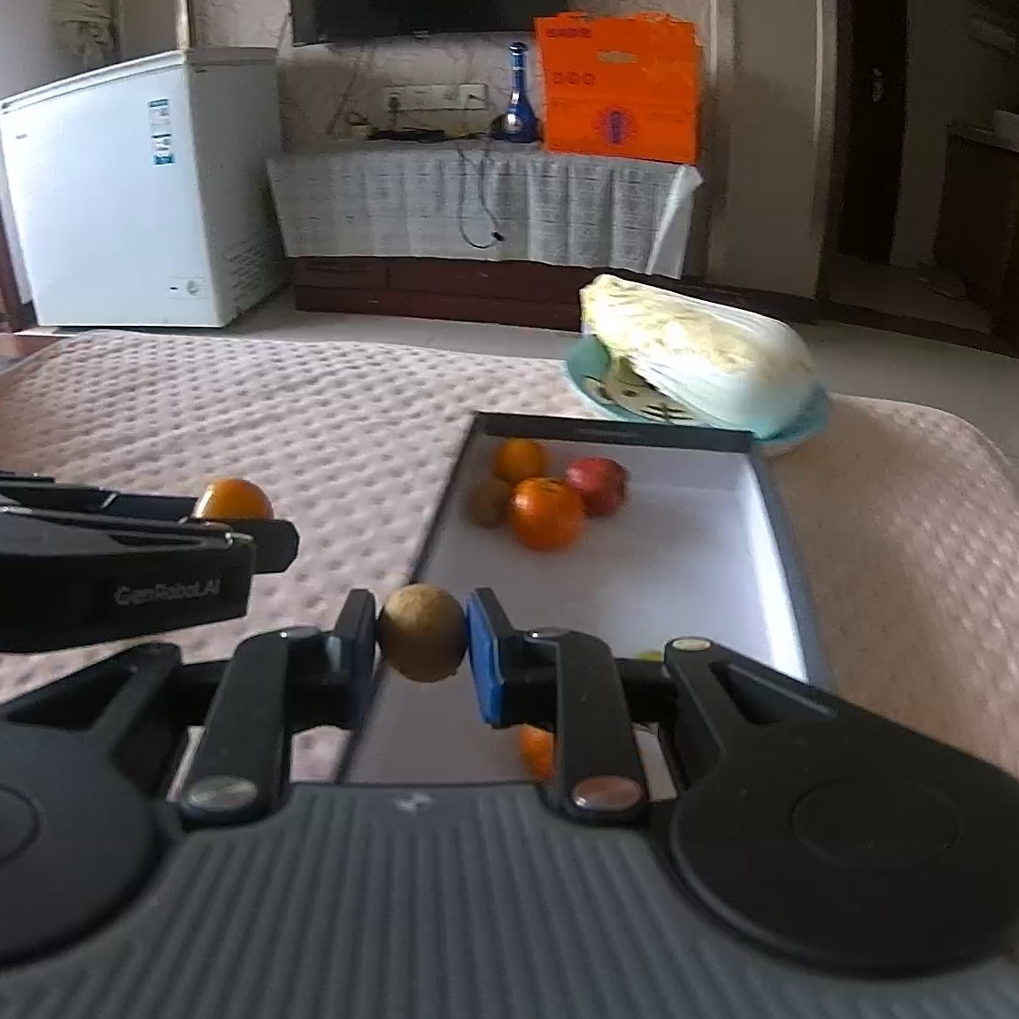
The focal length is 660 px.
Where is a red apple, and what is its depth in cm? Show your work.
Position in the image: (600, 480)
Edges: (596, 457), (596, 516)
Size in pixels = 516 − 457 = 59 px
Physical size ≈ 3.3 cm
Distance from the camera = focal length × physical size / size in pixels = 660 × 3.3 / 59 = 36.9 cm
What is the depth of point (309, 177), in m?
1.833
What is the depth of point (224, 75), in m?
1.696
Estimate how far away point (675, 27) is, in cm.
126.8
